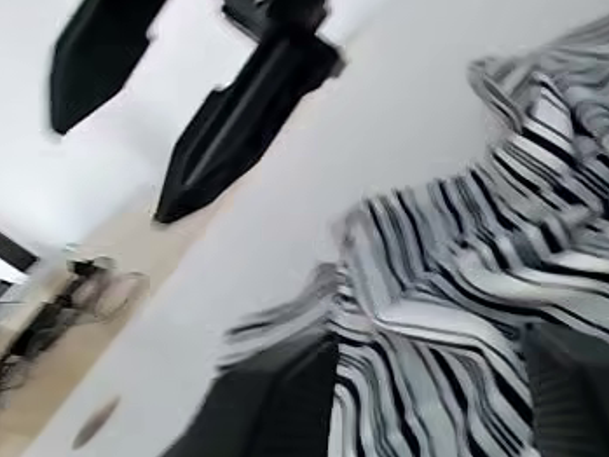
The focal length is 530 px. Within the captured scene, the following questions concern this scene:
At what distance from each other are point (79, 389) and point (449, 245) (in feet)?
1.400

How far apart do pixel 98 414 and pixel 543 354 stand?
455 mm

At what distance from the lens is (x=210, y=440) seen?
0.206ft

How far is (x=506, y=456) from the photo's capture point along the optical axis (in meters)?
0.160

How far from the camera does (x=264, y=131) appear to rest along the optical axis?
0.212 m

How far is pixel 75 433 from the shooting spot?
0.466m

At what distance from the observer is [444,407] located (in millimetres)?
195

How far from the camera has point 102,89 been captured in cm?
23.3

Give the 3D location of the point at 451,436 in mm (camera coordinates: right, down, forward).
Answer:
(54, 77, 182)

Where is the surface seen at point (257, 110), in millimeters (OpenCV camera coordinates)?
(-16, -42, 210)

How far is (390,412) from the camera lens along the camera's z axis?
21.0 cm

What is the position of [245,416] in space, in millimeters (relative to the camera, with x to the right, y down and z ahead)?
(-8, 24, 66)

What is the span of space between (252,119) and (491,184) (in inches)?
5.23

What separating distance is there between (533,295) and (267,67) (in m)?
0.135

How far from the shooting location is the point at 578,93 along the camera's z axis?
263mm

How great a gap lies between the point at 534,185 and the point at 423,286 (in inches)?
2.87

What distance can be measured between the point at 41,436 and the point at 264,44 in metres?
0.457

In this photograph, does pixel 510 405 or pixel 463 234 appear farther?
pixel 463 234

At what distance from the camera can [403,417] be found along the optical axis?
0.203 metres
